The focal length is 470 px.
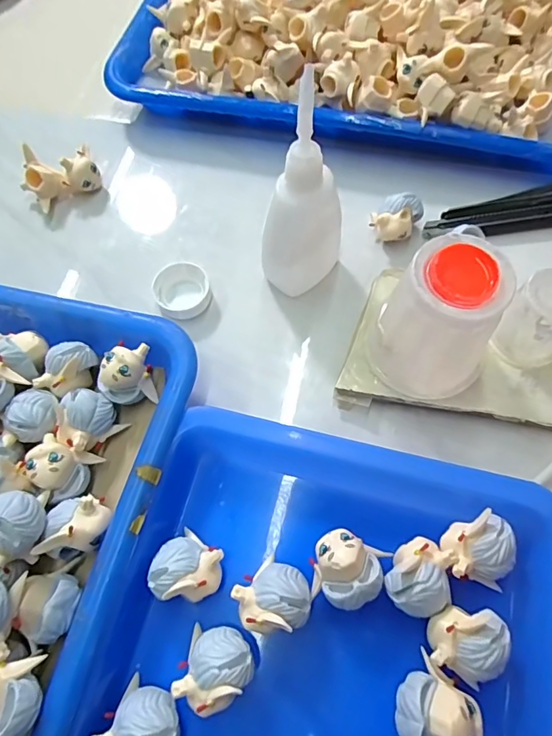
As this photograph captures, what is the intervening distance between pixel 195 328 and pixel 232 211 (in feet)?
0.264

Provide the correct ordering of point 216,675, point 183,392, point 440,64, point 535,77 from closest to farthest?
point 216,675 → point 183,392 → point 440,64 → point 535,77

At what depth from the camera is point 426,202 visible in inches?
11.11

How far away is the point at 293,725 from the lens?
7.00 inches

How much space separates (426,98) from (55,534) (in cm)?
29.0

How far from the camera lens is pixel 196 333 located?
25.1 centimetres

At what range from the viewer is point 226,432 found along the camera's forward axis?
0.203 metres

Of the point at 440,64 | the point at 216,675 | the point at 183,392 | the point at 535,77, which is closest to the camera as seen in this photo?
the point at 216,675

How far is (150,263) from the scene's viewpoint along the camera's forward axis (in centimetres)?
26.8

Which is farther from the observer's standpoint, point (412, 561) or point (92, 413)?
point (92, 413)

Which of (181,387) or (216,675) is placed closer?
(216,675)

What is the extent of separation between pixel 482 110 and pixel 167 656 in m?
0.315

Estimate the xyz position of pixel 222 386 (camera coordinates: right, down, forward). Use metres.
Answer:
(-0.027, 0.010, 0.238)

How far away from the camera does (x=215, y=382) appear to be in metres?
0.239

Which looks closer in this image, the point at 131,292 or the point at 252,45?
the point at 131,292

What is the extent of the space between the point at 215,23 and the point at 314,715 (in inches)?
14.71

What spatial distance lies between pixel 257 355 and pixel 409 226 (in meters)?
0.110

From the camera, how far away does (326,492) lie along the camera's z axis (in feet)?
0.691

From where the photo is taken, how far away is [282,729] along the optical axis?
0.581ft

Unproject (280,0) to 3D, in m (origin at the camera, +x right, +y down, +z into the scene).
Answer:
(0.003, -0.224, 0.284)

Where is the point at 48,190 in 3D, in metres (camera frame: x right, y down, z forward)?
(-0.137, -0.107, 0.280)

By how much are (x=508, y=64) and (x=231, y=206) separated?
0.198m

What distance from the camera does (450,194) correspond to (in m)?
0.286
